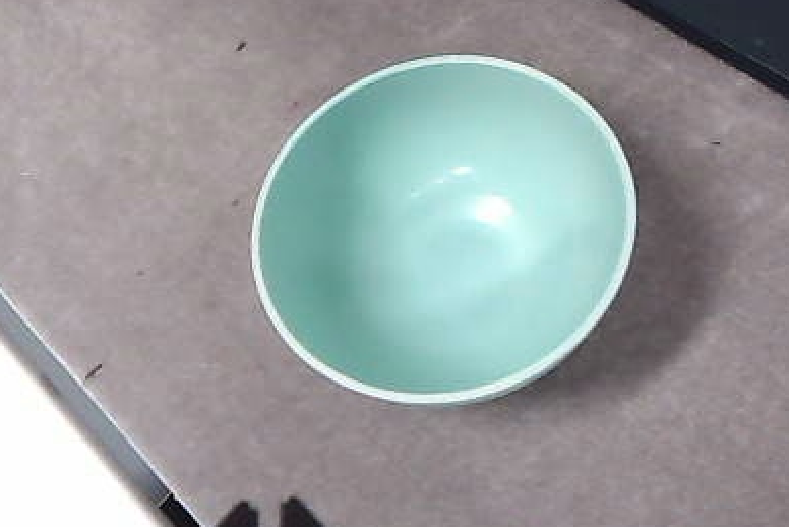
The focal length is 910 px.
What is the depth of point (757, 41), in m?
0.326
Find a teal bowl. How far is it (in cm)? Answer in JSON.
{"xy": [446, 226], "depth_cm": 34.4}
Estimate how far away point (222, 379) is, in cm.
35.6
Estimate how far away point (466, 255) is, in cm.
34.0
